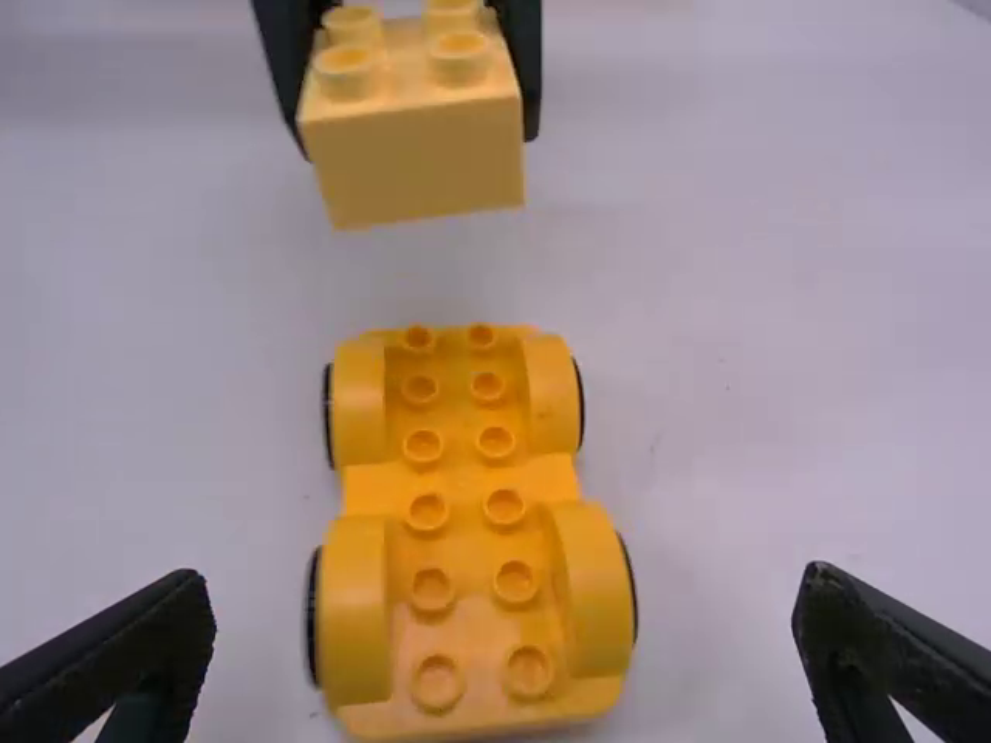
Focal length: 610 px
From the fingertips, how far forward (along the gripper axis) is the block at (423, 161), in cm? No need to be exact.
around 3 cm

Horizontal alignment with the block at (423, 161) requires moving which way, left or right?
left

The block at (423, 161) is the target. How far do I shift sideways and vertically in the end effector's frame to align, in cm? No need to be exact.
1 cm to the left, 6 cm up

